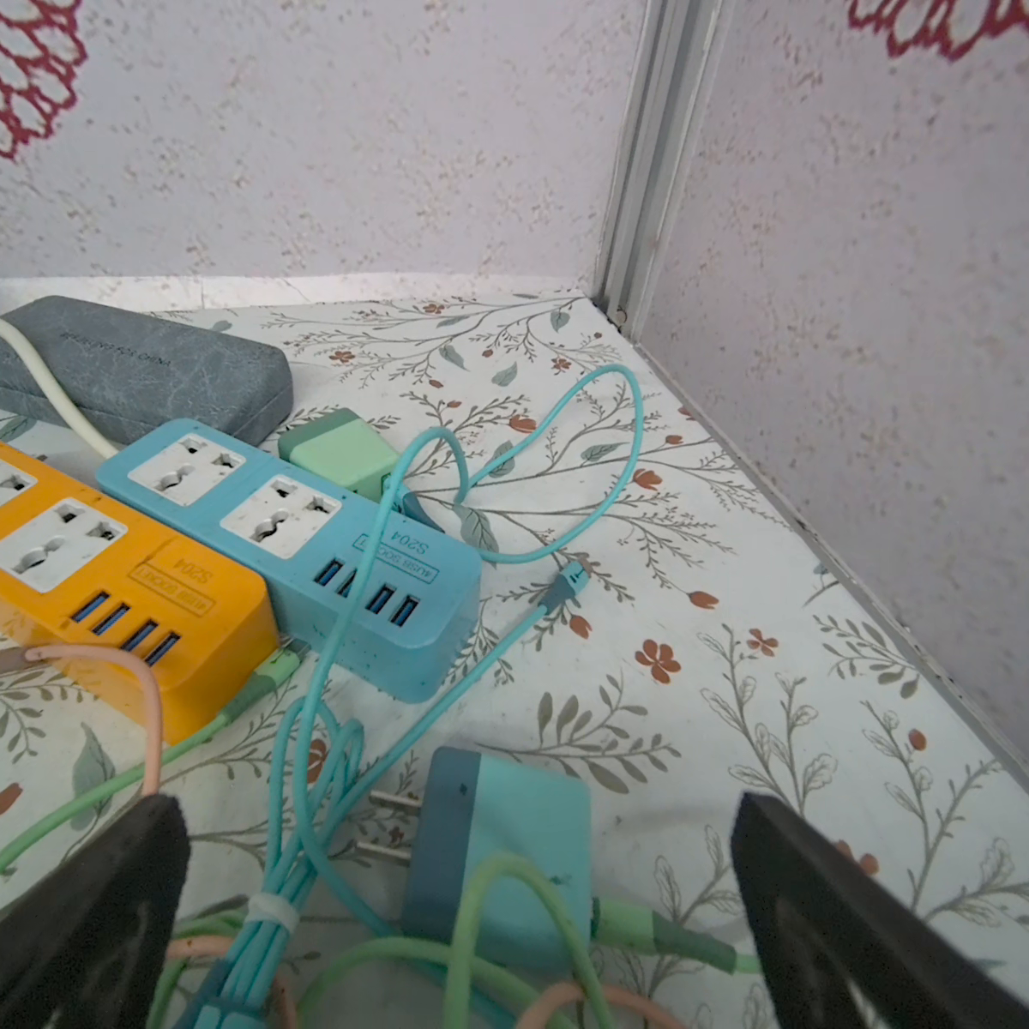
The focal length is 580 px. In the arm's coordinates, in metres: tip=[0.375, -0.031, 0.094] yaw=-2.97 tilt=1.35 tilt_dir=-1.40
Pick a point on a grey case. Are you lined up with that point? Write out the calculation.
Grey case: pixel (124, 369)
Spot straight below the gripper: (452, 979)
Error right in the image ≈ -0.172 m
Error up in the image ≈ 0.222 m
Image right, in the arm's axes = (cos(yaw), sin(yaw)) = (cos(-2.97), sin(-2.97)) = (-0.985, -0.171)
Image up, in the arm's axes = (-sin(yaw), cos(yaw)) = (0.171, -0.985)
Move = error right × image right + error up × image up = -0.172 × (-0.985, -0.171) + 0.222 × (0.171, -0.985) = (0.207, -0.189) m
New position = tip + move = (0.375, -0.031) + (0.207, -0.189) = (0.582, -0.220) m
Distance to move = √(0.207² + (-0.189)²) = 0.280 m
Lined up (within 0.02 m)? 0.280 ≥ 0.02, so no
